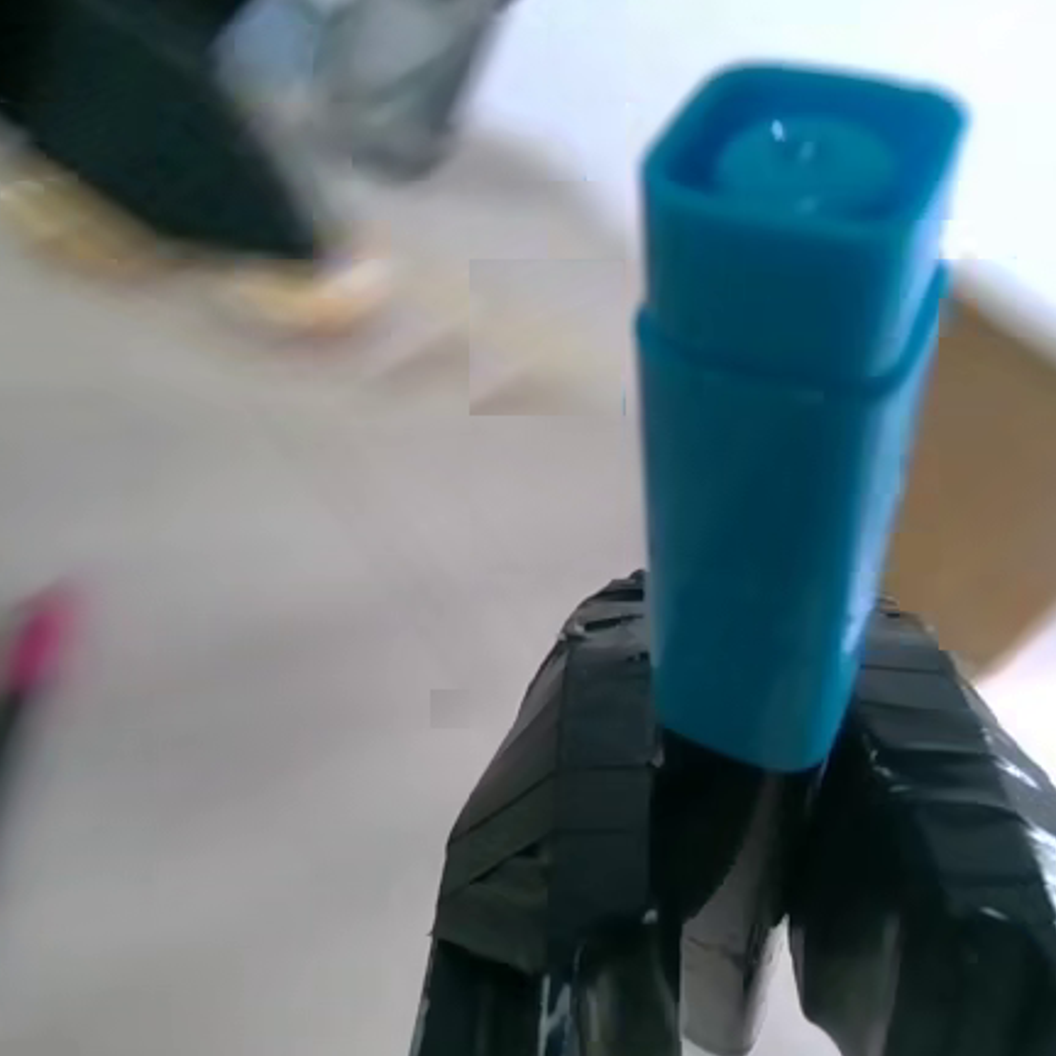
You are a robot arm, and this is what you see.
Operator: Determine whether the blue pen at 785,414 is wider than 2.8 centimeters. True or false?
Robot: False
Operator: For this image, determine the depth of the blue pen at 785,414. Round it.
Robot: About 5 centimeters
